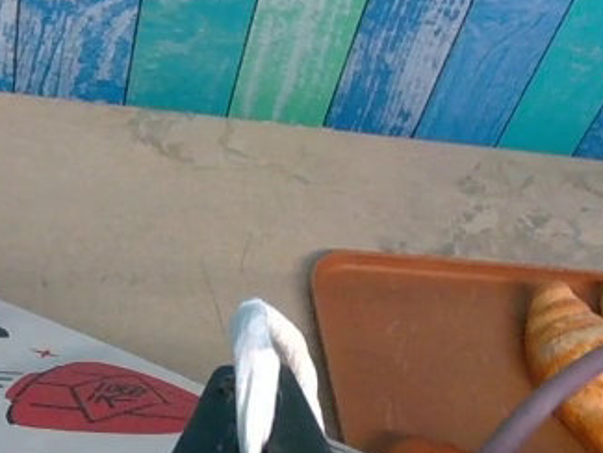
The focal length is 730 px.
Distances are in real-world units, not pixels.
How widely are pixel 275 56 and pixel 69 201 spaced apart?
0.751ft

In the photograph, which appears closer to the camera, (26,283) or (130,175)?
(26,283)

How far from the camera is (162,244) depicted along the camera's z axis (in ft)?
1.671

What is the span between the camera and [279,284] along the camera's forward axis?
51.4 centimetres

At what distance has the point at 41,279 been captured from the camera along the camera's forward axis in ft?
1.499

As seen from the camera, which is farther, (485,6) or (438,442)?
(485,6)

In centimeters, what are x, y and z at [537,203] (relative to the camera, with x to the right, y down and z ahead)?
(21.3, -2.2, 67.5)

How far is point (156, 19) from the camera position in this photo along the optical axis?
0.582 m

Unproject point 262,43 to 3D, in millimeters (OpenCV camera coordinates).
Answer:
(-34, -159, 618)

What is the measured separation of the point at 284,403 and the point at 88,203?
1.511 feet

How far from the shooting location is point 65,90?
0.608 metres

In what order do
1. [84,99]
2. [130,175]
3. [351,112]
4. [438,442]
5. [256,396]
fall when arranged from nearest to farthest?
[256,396] < [438,442] < [130,175] < [84,99] < [351,112]

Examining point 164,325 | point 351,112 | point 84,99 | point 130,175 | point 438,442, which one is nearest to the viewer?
point 438,442

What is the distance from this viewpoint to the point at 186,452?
0.071 metres

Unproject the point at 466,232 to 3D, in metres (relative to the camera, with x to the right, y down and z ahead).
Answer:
(0.136, 0.004, 0.617)

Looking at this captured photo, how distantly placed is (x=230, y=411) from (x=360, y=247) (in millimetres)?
490

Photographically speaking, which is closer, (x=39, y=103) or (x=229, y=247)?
(x=229, y=247)

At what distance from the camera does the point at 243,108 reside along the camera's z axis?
0.661 metres

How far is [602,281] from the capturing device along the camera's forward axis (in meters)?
0.612

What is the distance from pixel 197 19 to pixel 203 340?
0.276 meters

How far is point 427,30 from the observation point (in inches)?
25.36

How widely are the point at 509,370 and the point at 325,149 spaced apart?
0.789 ft

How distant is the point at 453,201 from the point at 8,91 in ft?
1.300
